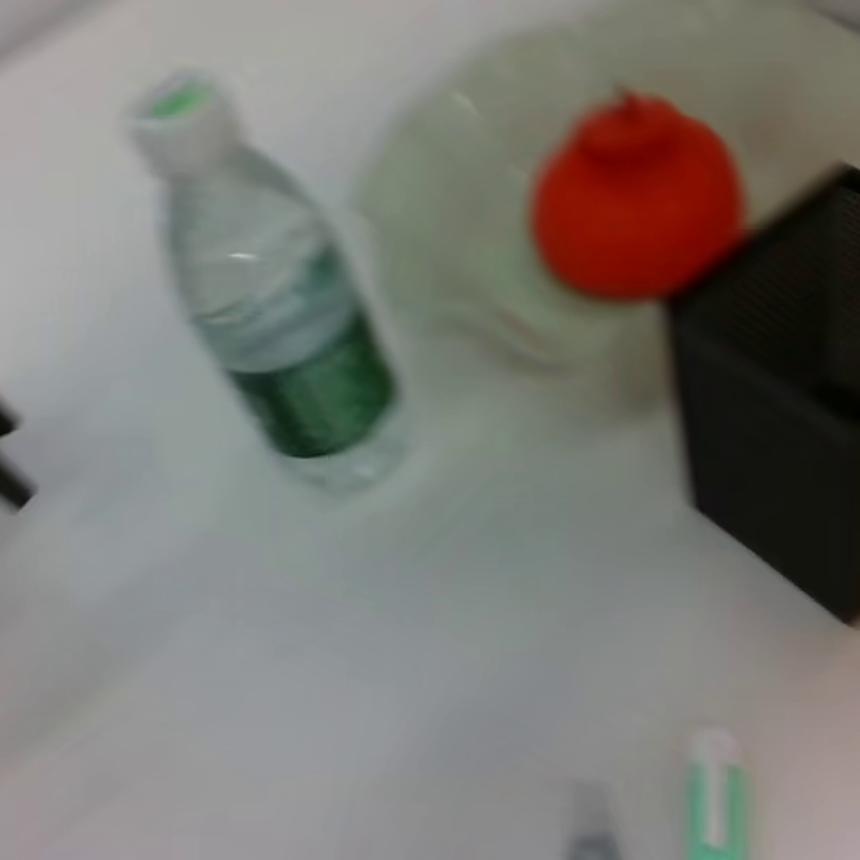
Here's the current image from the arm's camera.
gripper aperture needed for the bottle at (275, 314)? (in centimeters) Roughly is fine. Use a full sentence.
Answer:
For the bottle at (275, 314), the width is 6cm.
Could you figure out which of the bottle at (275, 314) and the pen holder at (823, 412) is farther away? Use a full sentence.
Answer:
Of the bottle at (275, 314) and the pen holder at (823, 412), the one farther from the camera is the bottle.
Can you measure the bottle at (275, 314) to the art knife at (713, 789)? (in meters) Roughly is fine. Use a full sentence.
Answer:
The vector from the bottle at (275, 314) to the art knife at (713, 789) has a length of 0.21m.
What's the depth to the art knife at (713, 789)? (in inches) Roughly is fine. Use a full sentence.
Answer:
The depth of the art knife at (713, 789) is 13in.
